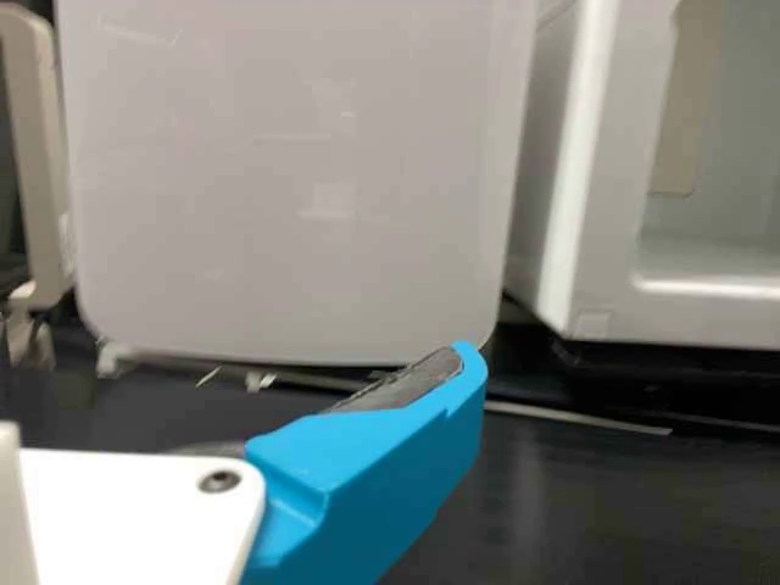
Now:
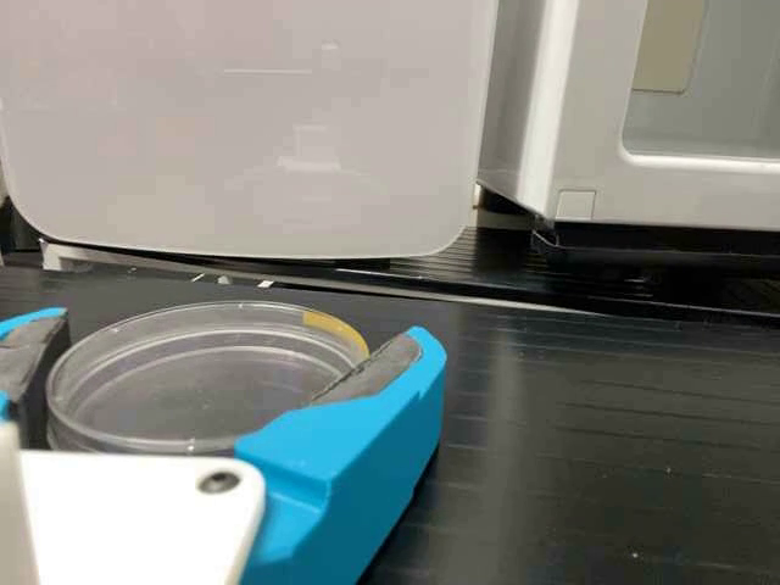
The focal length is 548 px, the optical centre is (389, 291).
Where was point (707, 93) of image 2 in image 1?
[713, 198]
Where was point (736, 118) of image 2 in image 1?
[742, 221]
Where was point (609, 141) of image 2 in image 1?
[624, 270]
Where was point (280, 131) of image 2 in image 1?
[327, 254]
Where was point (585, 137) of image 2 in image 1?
[601, 266]
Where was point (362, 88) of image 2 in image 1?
[401, 220]
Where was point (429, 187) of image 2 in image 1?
[459, 304]
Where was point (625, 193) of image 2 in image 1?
[639, 314]
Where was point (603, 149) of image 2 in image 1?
[617, 276]
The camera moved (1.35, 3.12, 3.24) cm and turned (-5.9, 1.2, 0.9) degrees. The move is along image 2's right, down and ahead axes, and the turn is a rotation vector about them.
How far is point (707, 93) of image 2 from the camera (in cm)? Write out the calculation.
Same point in image 1: (713, 198)
Lens distortion: small
Corrected for the turn = (713, 198) rotated by (5.9, -1.2, -0.9) degrees = (703, 135)
Disparity in y = 135 − 93 = 42 px
Pixels from centre = 135 − 291 = -156 px
Depth = (focal length × move down − pixels from centre × move ahead) / disparity = (548 × 3.12 − (-156) × 3.24) / 42 = (1709.76 − (-505.44)) / 42 = 2215.2 / 42 = 52.7 cm
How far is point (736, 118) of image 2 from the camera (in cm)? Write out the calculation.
Same point in image 1: (742, 221)
Lens distortion: small
Corrected for the turn = (742, 221) rotated by (5.9, -1.2, -0.9) degrees = (731, 158)
Disparity in y = 158 − 118 = 40 px
Pixels from centre = 158 − 291 = -133 px
Depth = (focal length × move down − pixels from centre × move ahead) / disparity = (548 × 3.12 − (-133) × 3.24) / 40 = (1709.76 − (-430.92)) / 40 = 2140.68 / 40 = 53.5 cm
